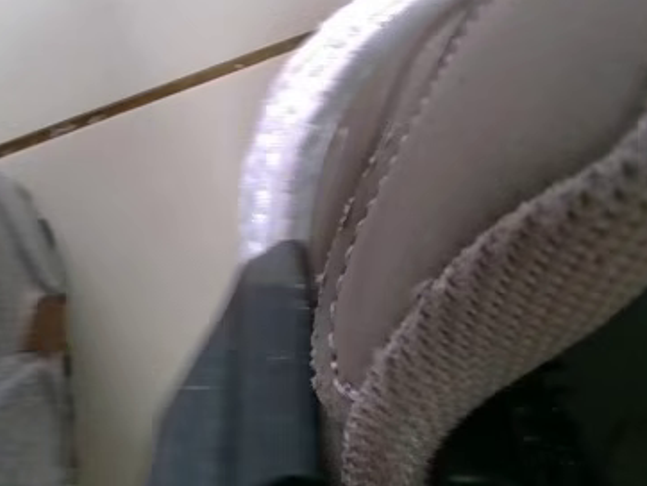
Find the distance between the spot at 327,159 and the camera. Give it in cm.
Around 9 cm
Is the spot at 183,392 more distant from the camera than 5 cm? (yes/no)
Yes
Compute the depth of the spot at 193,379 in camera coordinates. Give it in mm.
Around 67 mm
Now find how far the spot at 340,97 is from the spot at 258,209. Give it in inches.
Around 1 in
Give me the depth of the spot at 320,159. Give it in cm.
Around 10 cm
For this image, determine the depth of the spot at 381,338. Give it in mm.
Around 55 mm
